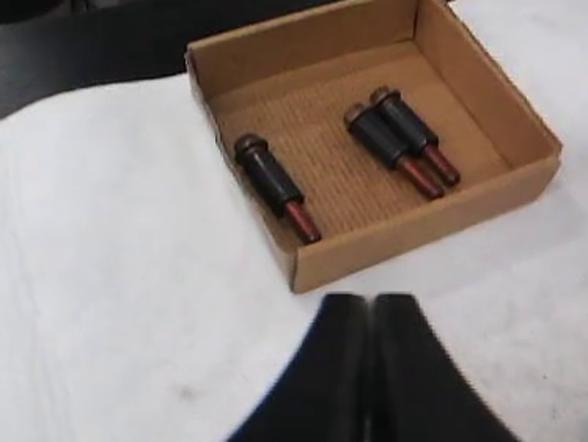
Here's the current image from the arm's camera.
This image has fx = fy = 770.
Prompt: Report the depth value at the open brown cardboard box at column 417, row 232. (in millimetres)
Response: 388

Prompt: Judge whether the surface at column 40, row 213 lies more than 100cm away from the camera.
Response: No

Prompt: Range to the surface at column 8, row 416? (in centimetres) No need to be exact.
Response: 36

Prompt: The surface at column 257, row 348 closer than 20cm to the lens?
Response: No

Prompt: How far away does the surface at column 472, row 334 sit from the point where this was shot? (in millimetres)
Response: 382

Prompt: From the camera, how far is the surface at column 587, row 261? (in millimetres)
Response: 405

